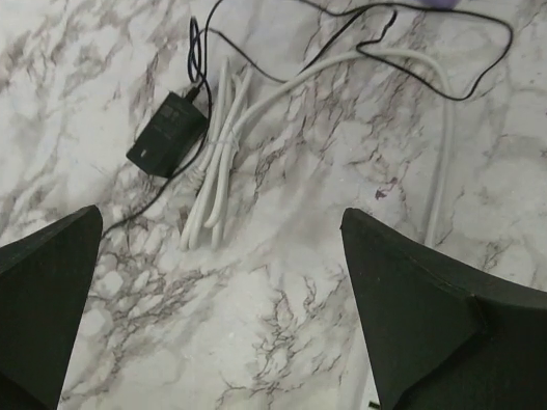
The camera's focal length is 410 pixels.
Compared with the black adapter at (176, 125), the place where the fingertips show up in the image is lower.
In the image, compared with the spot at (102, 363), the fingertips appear higher.
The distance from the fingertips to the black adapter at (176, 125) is 22.6 centimeters.
